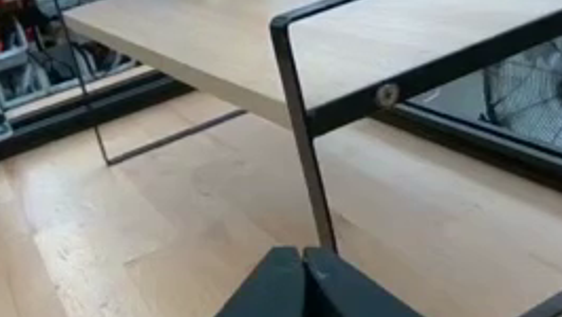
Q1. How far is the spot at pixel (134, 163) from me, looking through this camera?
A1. ~63.0cm.

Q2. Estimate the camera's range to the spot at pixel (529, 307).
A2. ~35.4cm.

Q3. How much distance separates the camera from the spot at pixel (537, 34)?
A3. ~29.3cm.

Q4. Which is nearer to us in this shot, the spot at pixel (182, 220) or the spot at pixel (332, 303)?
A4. The spot at pixel (332, 303).

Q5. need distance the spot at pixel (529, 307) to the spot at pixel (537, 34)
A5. ~14.2cm.

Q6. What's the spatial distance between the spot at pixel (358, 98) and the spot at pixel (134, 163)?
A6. ~41.1cm.

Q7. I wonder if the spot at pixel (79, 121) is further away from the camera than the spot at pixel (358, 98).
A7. Yes.

